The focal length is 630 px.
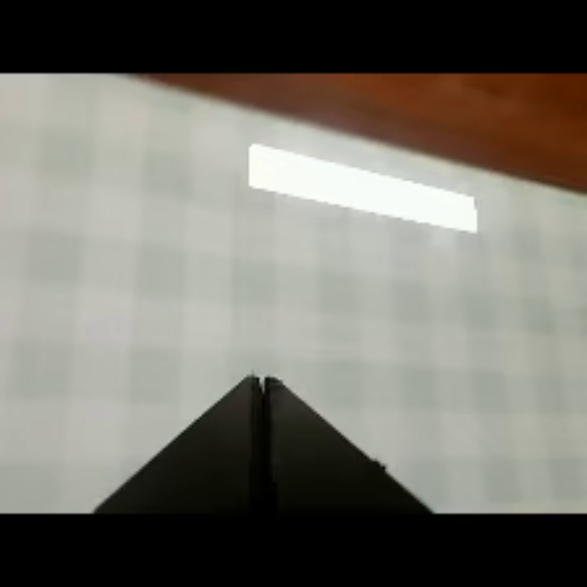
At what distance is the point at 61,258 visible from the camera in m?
0.458

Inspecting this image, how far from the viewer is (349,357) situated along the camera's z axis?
0.531 meters

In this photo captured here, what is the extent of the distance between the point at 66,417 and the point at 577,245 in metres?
0.566

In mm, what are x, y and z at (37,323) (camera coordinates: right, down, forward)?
(-164, 14, 438)

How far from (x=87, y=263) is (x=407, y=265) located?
290 millimetres

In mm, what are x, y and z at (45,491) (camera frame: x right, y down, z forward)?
(-148, 122, 408)

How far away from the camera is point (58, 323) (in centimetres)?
44.4

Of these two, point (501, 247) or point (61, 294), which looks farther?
point (501, 247)

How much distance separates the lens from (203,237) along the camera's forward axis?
511 mm

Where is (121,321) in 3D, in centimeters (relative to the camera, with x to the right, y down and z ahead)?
(-11.1, 1.3, 46.3)

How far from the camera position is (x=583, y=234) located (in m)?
0.708

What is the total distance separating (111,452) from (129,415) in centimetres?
2.8

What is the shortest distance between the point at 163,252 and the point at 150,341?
73mm

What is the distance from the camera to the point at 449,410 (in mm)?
553

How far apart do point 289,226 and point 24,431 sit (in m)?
0.270

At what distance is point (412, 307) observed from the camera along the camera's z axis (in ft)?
1.878

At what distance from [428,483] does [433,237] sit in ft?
0.772

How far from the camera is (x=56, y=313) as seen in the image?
1.461 feet

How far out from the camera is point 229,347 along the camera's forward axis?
49.1 cm
